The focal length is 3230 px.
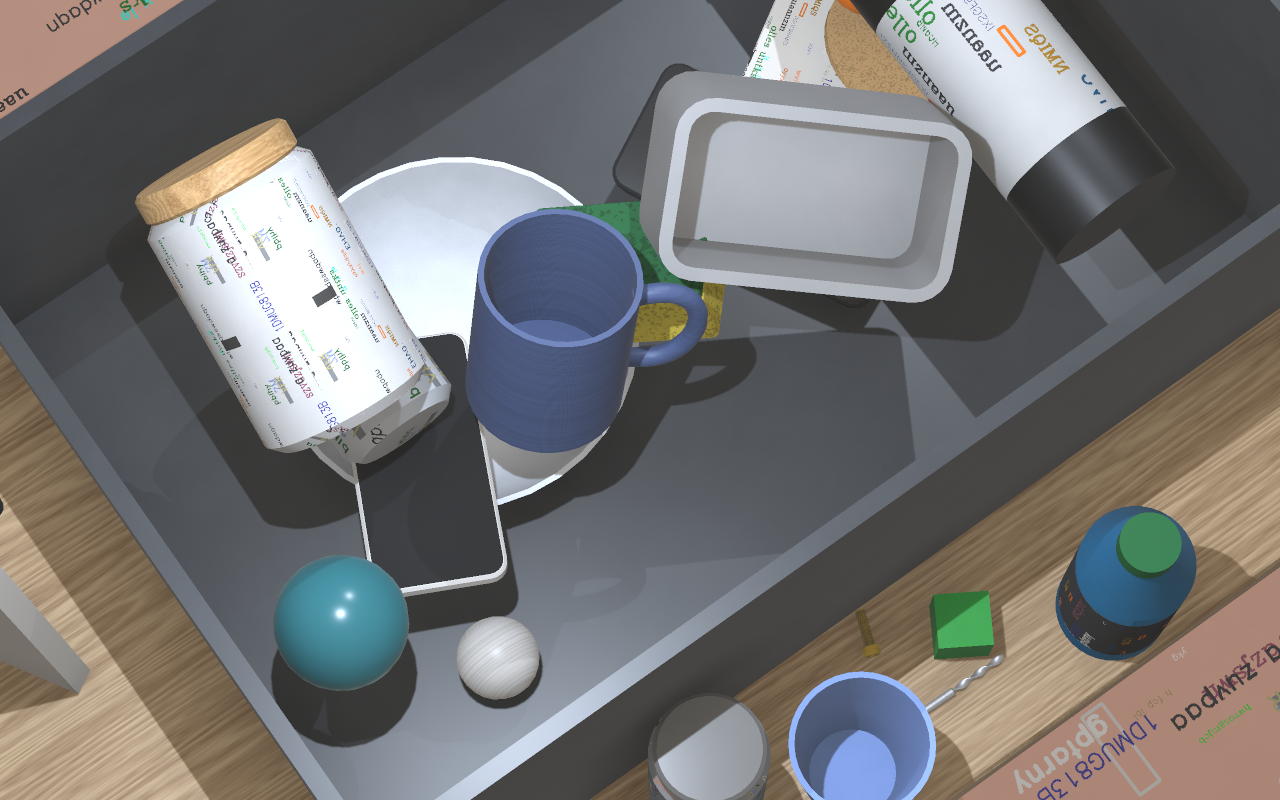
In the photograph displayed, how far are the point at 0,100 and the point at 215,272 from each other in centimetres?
134.6

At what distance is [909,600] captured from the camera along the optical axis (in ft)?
5.586

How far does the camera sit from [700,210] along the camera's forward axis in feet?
5.314

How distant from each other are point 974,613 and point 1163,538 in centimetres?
14.1

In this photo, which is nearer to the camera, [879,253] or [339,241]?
[339,241]

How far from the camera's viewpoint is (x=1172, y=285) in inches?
59.80

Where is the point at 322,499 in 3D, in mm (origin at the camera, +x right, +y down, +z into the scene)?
(-169, 53, 1717)

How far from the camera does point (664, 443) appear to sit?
1.724m

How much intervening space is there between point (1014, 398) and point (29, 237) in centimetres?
51.9

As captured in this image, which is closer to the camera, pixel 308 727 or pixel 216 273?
pixel 216 273

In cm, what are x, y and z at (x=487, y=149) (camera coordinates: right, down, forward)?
(-8.4, -13.7, 177.1)

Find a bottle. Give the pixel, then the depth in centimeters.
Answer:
[1125, 582], 158.1 centimeters

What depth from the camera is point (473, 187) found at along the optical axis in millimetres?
1717

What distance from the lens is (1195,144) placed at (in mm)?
1760

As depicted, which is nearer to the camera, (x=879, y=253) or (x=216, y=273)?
(x=216, y=273)

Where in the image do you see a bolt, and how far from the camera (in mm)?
(867, 635), 1690 mm

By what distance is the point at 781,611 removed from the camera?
5.102ft

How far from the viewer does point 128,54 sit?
1555mm

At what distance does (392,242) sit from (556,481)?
6.13 inches
